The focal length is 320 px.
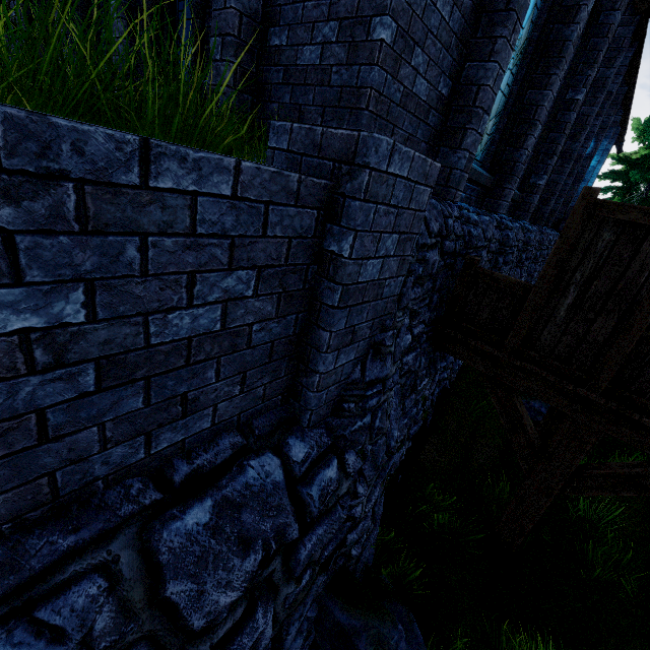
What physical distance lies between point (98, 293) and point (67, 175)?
45 cm

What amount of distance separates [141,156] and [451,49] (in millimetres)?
4338

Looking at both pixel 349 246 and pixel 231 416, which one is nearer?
pixel 349 246

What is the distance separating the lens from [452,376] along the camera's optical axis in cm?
710

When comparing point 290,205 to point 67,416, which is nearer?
point 67,416

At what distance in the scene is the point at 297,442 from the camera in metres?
2.64

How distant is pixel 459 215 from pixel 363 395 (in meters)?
3.91

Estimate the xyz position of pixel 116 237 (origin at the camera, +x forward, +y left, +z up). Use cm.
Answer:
(132, 85, 36)

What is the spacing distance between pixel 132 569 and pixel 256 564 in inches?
31.1

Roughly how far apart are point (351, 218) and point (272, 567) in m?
2.51

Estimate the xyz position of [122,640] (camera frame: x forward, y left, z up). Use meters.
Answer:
(1.57, 0.98, -1.52)

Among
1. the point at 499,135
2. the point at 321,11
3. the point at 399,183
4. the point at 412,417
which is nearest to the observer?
the point at 399,183

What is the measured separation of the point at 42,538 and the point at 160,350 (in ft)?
3.37

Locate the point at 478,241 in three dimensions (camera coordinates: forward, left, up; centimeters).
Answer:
(587, -278, 151)

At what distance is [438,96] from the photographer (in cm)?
410

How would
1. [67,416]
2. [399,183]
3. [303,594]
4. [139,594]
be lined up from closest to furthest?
[67,416], [139,594], [399,183], [303,594]

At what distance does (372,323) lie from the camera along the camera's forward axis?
2.86 metres

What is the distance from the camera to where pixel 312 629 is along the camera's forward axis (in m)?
3.30

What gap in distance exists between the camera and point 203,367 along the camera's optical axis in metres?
1.96

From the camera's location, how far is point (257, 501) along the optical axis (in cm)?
224

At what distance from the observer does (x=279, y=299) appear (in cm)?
221

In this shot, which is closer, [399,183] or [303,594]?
[399,183]

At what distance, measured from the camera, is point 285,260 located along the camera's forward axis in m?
2.10
